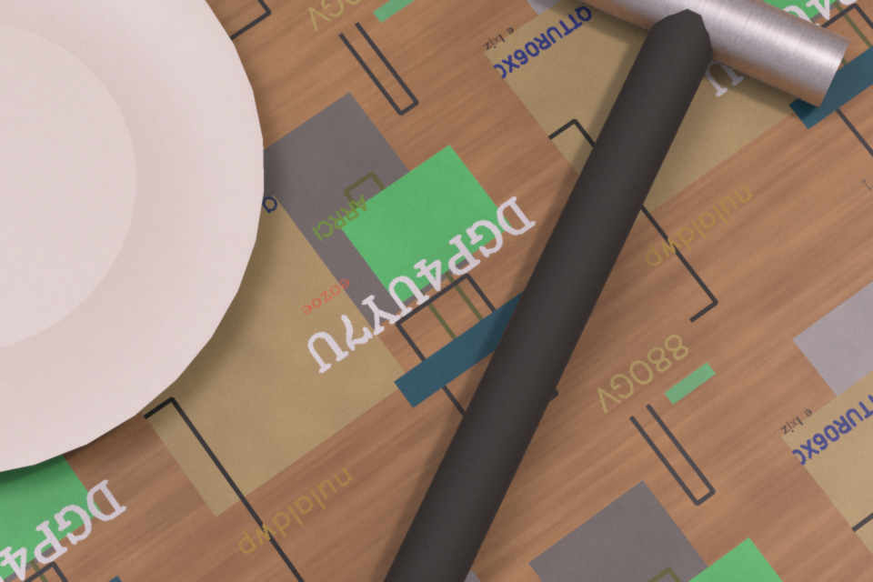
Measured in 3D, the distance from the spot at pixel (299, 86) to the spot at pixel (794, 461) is 22.5 centimetres.
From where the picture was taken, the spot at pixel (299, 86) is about 88.4 centimetres away.
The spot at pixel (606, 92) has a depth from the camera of 88.4 centimetres.
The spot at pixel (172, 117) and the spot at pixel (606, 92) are 15.9 centimetres apart.
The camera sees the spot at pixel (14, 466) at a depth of 83.1 centimetres.
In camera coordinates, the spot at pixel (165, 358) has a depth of 84.2 centimetres.
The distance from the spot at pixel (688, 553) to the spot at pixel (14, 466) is 23.6 centimetres.
